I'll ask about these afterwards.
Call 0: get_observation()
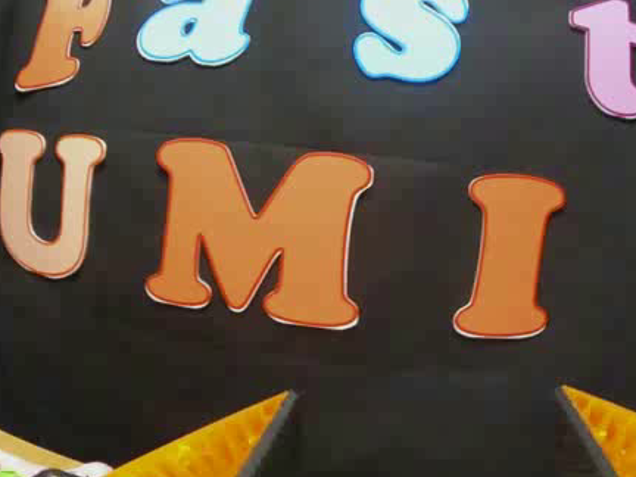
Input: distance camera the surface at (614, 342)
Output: Approximately 62.0 centimetres
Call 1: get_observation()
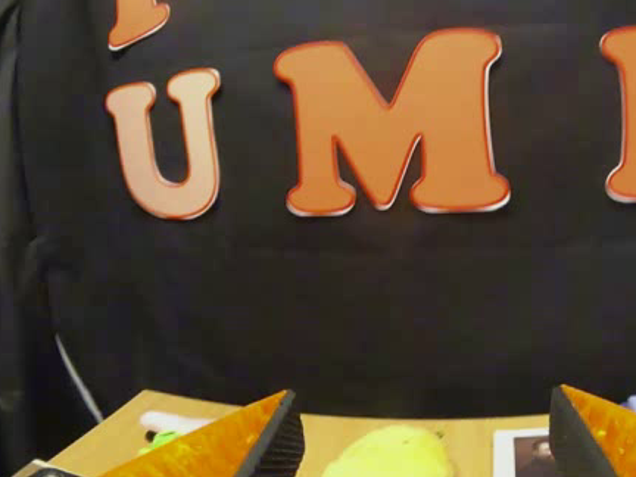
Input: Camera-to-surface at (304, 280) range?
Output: Approximately 80.5 centimetres
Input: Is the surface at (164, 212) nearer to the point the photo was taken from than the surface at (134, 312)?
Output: Yes
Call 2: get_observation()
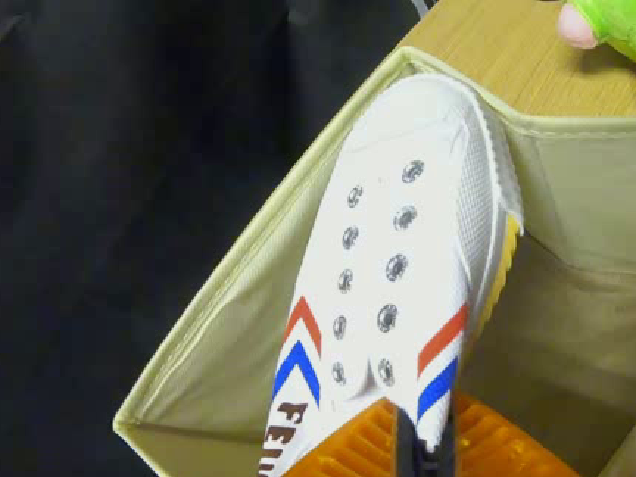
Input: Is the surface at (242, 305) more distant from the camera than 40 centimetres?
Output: No
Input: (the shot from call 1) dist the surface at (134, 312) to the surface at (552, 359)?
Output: Approximately 86.7 centimetres
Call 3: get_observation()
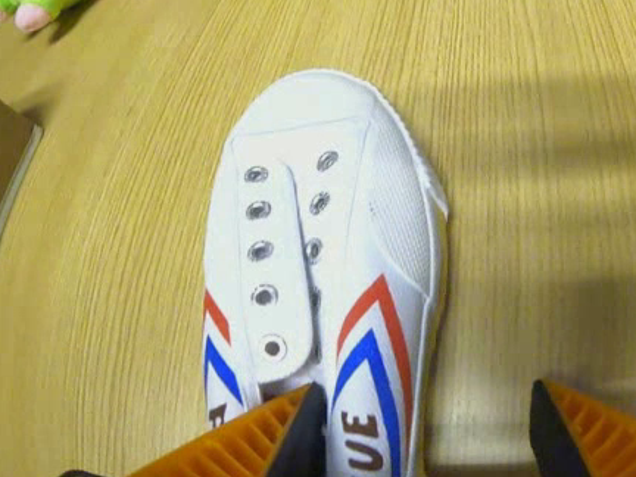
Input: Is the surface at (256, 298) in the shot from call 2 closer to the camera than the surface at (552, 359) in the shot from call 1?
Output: Yes
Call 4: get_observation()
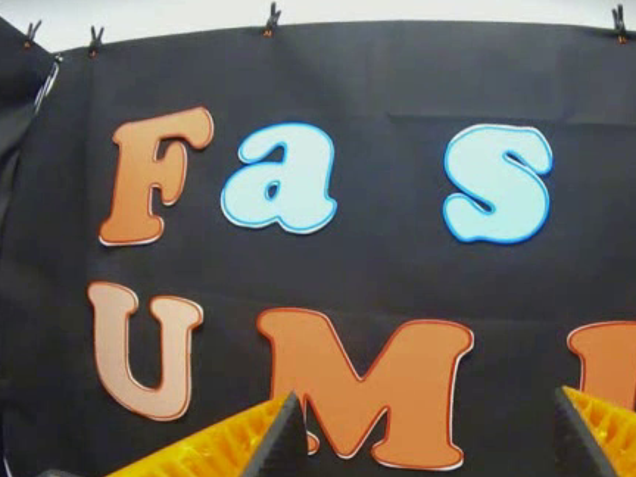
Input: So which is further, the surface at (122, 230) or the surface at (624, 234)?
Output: The surface at (122, 230)
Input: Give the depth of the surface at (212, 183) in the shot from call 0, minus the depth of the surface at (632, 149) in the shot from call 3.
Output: 53.3 centimetres
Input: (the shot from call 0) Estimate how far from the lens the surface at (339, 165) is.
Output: Approximately 67.2 centimetres
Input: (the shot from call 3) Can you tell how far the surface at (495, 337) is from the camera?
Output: Approximately 17.7 centimetres
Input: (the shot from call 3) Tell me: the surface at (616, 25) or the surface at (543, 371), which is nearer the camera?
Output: The surface at (543, 371)
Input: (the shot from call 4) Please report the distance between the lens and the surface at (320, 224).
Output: Approximately 74.5 centimetres
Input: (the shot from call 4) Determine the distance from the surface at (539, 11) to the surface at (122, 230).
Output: Approximately 137.1 centimetres
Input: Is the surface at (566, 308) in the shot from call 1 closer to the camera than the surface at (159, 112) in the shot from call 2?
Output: Yes
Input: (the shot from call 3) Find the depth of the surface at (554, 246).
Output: Approximately 17.9 centimetres
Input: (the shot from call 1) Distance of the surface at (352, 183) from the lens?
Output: Approximately 70.9 centimetres
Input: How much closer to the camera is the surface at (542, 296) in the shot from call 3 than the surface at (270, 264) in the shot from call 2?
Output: 9.5 centimetres
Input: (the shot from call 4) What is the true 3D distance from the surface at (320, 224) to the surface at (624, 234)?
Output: Approximately 45.5 centimetres
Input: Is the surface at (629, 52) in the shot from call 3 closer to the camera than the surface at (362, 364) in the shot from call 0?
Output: Yes
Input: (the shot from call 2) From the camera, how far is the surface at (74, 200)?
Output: Approximately 72.7 centimetres
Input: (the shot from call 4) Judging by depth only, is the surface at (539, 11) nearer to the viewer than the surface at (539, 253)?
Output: No
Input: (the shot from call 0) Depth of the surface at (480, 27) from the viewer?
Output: Approximately 63.4 centimetres
